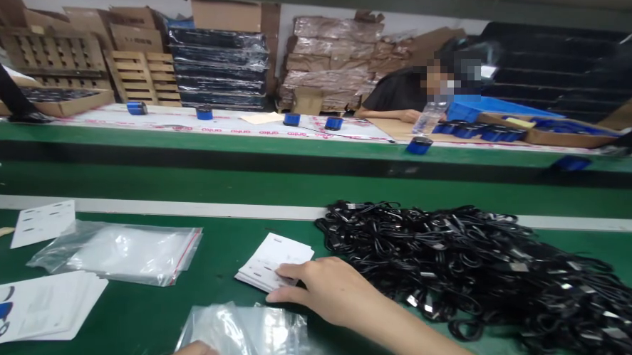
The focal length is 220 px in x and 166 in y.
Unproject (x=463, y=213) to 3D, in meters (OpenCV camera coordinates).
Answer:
(0.223, 0.075, 0.391)

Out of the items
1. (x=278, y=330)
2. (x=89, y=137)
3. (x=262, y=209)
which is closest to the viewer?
(x=278, y=330)

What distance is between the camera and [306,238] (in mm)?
360

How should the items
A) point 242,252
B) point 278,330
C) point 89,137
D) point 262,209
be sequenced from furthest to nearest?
1. point 89,137
2. point 262,209
3. point 242,252
4. point 278,330

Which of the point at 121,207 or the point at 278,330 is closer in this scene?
the point at 278,330

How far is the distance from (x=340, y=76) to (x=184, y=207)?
3.411 meters

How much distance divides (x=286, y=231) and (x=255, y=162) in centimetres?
32.8

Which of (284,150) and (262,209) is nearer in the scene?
(262,209)

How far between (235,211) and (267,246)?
10.3 centimetres

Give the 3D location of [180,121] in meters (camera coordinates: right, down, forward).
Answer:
(-0.485, -0.270, 0.734)

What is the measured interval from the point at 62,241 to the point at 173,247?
15.4 centimetres

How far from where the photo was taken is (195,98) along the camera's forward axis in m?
2.518

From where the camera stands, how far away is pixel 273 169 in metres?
0.628

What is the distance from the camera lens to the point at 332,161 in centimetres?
67.3

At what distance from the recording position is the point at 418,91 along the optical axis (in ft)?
3.716

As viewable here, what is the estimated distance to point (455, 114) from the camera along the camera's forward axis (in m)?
1.414

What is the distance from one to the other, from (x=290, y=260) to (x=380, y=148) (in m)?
0.595

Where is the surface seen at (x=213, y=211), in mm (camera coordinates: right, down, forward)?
(-182, 79, 367)

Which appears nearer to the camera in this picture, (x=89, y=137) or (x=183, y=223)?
(x=183, y=223)

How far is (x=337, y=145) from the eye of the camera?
2.461 ft

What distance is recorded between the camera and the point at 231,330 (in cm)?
19.8

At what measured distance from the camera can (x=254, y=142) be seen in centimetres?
66.9

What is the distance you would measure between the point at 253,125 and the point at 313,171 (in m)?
0.342
